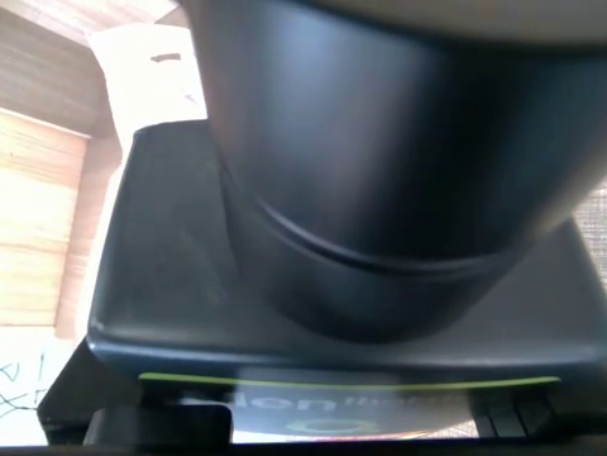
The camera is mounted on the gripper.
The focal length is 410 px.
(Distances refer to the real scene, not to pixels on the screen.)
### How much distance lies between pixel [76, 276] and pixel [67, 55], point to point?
35.5 cm.

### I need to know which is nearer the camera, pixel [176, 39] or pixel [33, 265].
Pixel [176, 39].

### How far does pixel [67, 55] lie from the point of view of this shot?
63.1 cm.

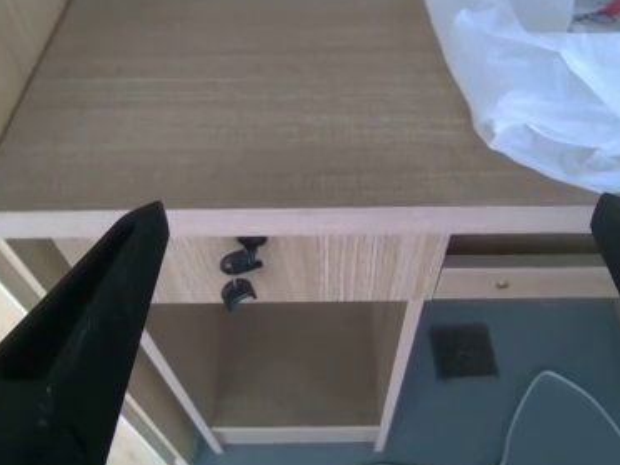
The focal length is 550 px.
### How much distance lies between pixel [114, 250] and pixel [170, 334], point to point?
54.7 cm.

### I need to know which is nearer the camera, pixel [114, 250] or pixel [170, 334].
Pixel [114, 250].

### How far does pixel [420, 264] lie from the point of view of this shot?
41.6 cm.

